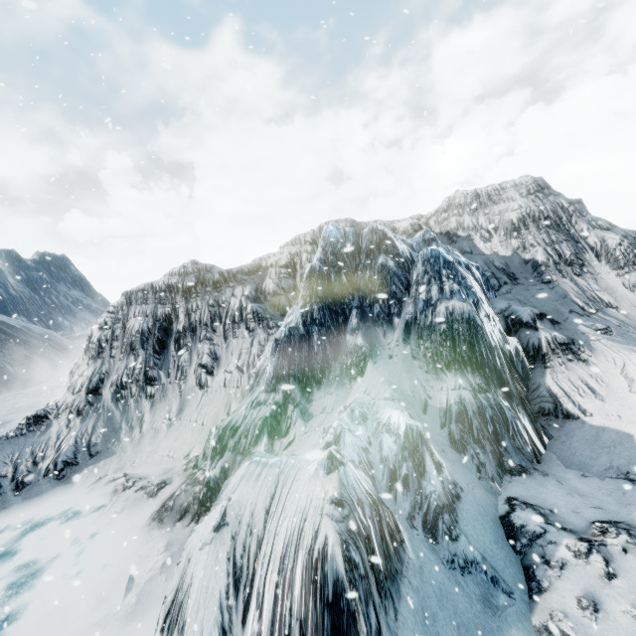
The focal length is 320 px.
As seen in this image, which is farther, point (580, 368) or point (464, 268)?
point (464, 268)

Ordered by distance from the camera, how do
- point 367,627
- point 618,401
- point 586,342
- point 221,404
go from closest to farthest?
point 367,627 < point 618,401 < point 586,342 < point 221,404

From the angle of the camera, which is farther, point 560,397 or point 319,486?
point 560,397

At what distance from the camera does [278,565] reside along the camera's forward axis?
10.9ft

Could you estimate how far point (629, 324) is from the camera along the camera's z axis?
7.47m

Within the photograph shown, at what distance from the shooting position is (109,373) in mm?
10156

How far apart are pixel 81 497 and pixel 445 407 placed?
319 inches

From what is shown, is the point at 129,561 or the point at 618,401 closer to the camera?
the point at 129,561

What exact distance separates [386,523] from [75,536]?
20.0 ft

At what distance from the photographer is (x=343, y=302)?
8.59 metres

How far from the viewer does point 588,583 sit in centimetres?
314

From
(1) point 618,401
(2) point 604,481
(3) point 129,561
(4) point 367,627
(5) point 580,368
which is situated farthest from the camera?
(5) point 580,368

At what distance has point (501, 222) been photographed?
10.4 m

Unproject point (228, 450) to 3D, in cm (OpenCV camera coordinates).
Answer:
(-180, 265, 636)

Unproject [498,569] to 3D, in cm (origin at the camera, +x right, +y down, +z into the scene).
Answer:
(198, 277, 349)

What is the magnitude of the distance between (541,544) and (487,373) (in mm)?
3047

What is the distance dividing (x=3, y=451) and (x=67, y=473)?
6.88ft

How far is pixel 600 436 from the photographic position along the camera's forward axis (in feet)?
16.9

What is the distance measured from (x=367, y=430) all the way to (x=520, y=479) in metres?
2.29

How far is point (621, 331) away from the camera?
716cm

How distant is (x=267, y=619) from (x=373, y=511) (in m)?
1.44

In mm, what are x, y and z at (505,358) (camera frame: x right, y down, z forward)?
(3877, 833, 6582)

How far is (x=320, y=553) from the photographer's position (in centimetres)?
307
